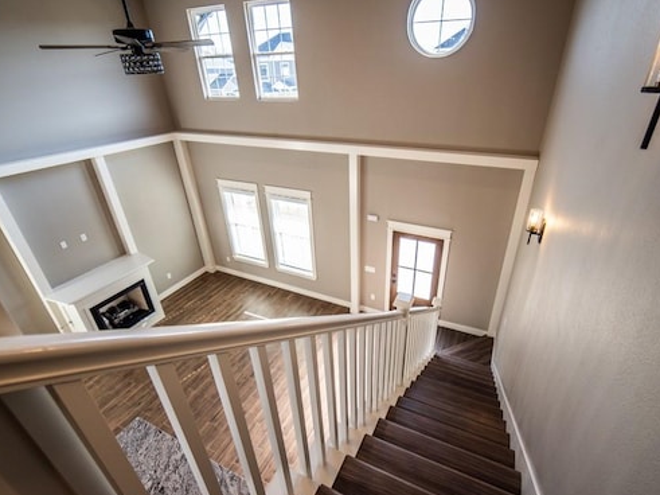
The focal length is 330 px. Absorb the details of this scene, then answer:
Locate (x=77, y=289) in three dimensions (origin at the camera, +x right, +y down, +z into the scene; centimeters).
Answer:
(-354, 59, 501)

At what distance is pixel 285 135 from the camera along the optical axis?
532 cm

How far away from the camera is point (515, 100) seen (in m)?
3.69

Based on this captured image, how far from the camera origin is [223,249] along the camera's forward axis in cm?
711

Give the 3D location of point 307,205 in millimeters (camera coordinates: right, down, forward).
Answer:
(-356, -722, 5684)

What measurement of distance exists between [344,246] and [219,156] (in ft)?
9.21

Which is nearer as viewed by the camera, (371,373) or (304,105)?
(371,373)

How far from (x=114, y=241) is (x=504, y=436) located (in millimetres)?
6025

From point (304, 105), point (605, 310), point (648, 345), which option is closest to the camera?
point (648, 345)

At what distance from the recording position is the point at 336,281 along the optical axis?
6.04 m

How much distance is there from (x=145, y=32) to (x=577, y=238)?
3992 mm

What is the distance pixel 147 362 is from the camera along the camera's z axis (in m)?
0.61

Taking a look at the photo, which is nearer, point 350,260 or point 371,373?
point 371,373

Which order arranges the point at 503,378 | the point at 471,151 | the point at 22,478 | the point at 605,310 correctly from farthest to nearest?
the point at 471,151
the point at 503,378
the point at 605,310
the point at 22,478

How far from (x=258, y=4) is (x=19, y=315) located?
5.25 meters

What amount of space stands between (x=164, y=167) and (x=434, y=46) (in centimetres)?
499

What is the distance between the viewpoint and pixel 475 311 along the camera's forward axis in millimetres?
5073

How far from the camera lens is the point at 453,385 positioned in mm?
3292

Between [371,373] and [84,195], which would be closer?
[371,373]

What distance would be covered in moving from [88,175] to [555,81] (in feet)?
20.8

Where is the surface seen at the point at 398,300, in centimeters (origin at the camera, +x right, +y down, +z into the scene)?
(60, 45, 284)

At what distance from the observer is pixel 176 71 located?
5.85 metres

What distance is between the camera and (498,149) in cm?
399
